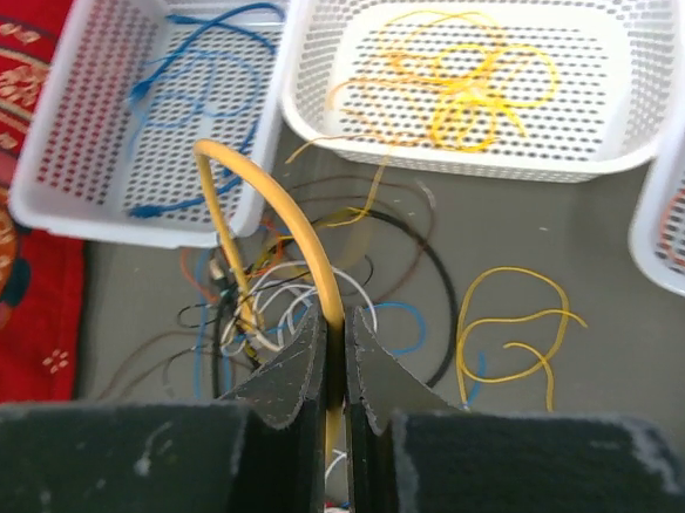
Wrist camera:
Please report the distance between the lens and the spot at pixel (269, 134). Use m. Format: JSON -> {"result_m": 0.420}
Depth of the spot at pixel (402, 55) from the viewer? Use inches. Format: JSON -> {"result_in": 20.5}
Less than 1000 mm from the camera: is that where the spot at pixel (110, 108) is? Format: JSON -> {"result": true}
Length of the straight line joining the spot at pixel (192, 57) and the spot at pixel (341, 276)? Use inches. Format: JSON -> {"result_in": 13.7}
